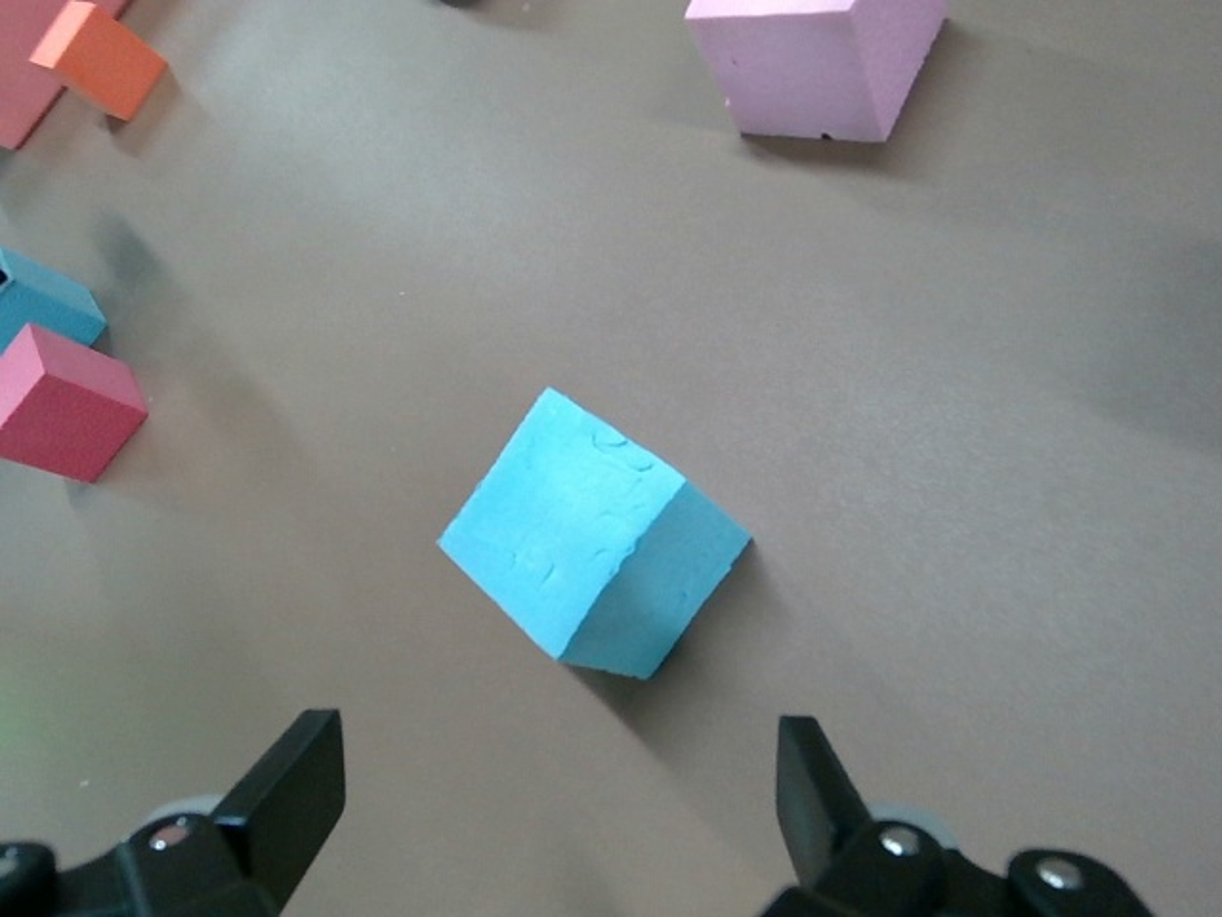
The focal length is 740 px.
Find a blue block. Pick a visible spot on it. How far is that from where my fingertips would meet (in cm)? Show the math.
Where the fingertips would meet: at (567, 730), depth ≈ 16.4 cm
Blue block: at (590, 556), depth ≈ 20.7 cm
Forward = object depth - fingertip depth = 20.7 - 16.4 = 4.3 cm
Right of the fingertips ≈ 0.4 cm
Down from the fingertips ≈ -3.3 cm
Straight-line distance = √(forward² + right² + down²) = √(4.3² + 0.4² + (-3.3)²) = 5.4 cm
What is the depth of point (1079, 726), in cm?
18.9
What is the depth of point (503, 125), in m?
0.39
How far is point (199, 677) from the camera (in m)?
0.36
